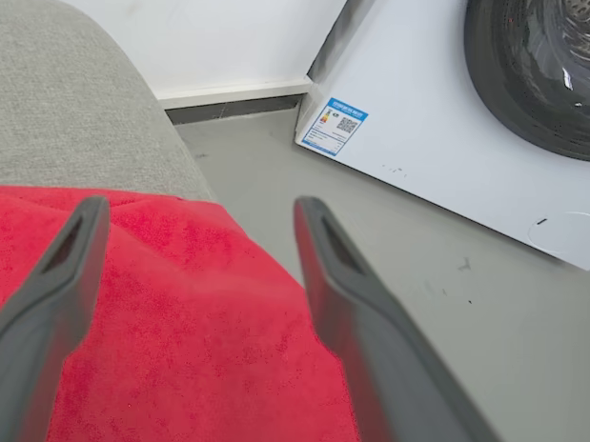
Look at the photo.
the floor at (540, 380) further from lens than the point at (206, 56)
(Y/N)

Y.

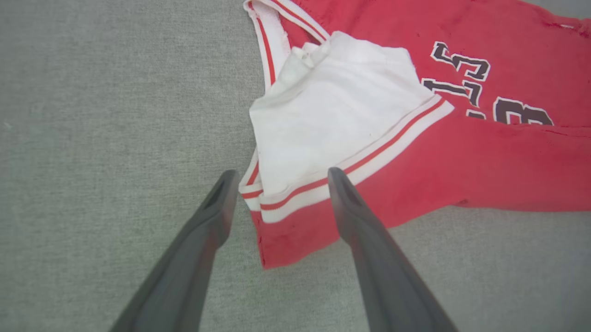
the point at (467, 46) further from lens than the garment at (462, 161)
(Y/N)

Y.

